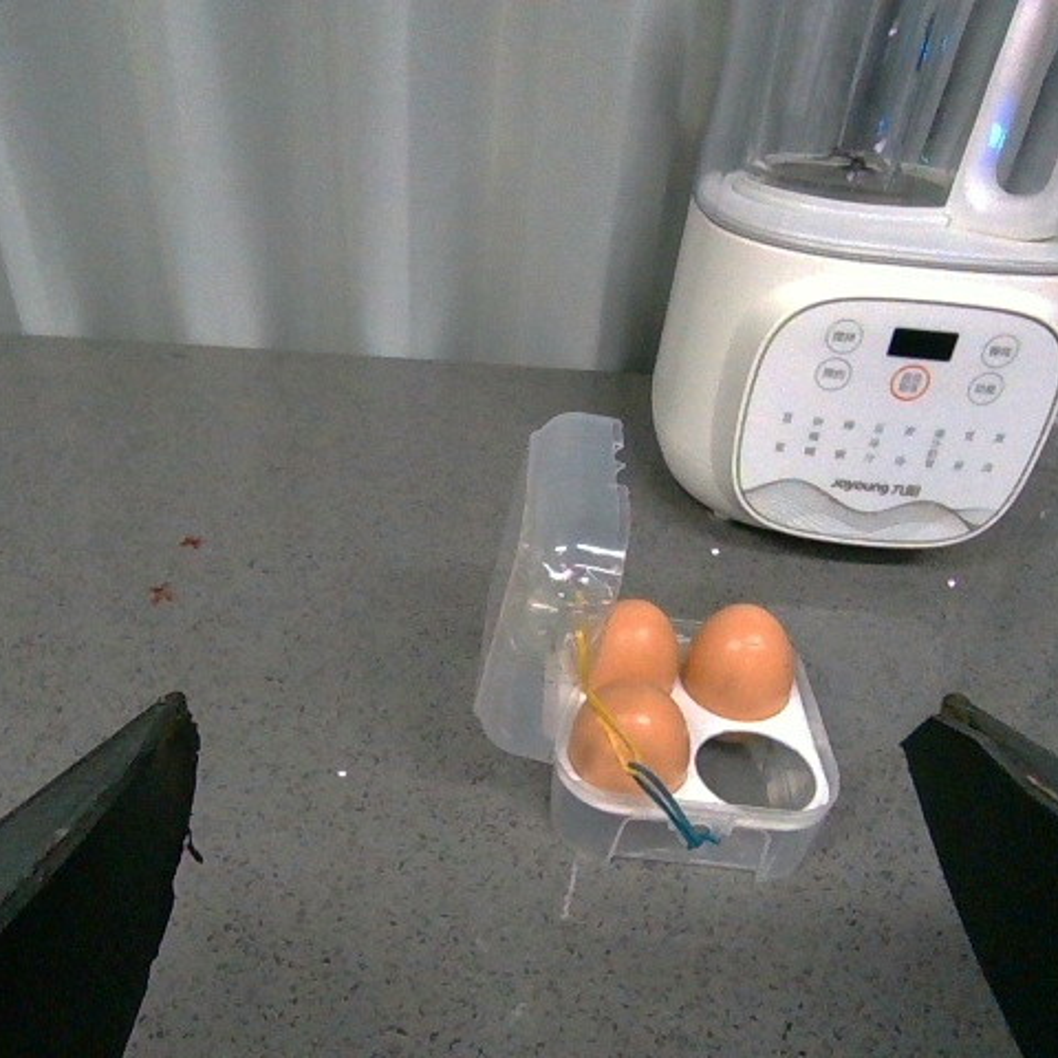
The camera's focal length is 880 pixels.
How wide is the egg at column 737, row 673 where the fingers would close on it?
3.8 cm.

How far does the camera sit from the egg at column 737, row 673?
32.1 cm.

